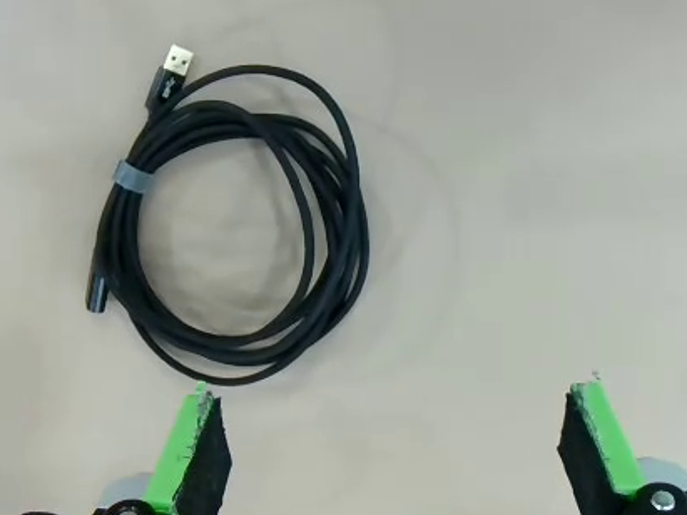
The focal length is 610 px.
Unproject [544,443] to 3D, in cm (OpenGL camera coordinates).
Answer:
(10.6, -10.0, -30.1)

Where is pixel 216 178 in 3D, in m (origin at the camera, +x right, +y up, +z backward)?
(-0.063, 0.039, -0.294)

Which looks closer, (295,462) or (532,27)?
(532,27)

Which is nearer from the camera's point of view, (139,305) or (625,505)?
(625,505)

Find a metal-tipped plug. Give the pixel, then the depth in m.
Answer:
[171, 76], 0.282 m

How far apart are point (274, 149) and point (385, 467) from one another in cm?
17.3

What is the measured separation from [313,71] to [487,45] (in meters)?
0.086

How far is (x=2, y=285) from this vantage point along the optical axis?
31.0cm

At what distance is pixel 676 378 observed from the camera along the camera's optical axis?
29.2 cm

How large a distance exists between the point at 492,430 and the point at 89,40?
29.5 cm

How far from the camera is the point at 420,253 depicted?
29.2 centimetres

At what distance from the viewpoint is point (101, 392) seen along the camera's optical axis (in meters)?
0.313

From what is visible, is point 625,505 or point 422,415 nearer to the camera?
point 625,505

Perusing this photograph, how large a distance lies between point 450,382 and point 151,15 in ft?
0.795

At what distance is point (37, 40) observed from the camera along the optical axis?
0.290m

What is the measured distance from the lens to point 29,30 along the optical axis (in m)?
0.290

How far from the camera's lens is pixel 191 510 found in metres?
0.115

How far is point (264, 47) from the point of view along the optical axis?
284mm
